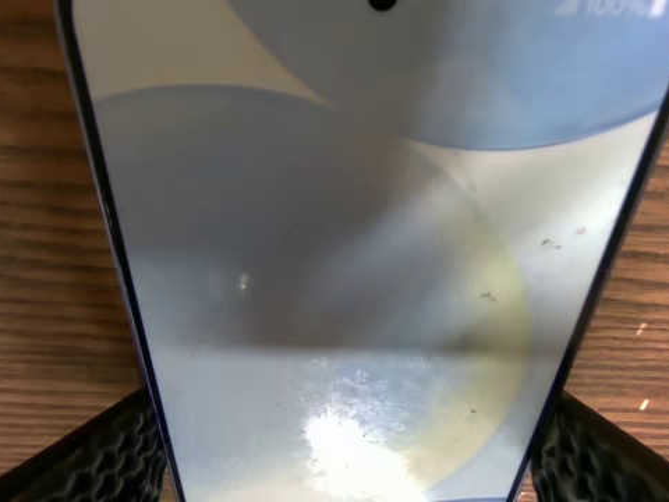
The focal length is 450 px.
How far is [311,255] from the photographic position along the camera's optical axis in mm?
68

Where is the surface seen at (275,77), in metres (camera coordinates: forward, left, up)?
(0.056, 0.007, 0.022)

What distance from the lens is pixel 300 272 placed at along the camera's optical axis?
7.0cm

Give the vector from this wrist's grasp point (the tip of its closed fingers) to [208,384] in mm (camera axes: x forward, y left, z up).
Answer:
(-15, 21, 10)

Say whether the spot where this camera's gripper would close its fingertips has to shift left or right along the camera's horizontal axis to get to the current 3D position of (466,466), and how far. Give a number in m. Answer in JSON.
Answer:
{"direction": "right", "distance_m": 0.028}

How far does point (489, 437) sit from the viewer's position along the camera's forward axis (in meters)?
0.087

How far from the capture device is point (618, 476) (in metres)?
0.066

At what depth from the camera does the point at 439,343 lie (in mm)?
76

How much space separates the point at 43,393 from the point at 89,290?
0.032 m

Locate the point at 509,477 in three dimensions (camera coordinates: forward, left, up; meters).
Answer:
(0.093, -0.036, -0.047)

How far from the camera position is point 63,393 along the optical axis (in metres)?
0.095

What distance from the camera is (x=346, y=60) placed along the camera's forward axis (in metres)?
0.055

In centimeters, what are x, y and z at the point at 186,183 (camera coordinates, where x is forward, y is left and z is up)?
(6.3, 2.1, 0.9)

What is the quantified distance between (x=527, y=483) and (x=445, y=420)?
0.042 metres

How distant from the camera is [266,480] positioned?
0.305ft

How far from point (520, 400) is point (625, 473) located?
0.020 metres

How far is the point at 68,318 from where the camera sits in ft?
0.277

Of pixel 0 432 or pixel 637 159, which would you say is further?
pixel 0 432

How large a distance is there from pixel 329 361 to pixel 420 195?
3.3 cm

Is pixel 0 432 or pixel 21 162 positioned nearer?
pixel 21 162

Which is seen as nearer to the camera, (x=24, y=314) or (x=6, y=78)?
(x=6, y=78)

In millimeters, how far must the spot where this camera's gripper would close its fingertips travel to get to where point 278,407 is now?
16

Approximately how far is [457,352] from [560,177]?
0.107ft
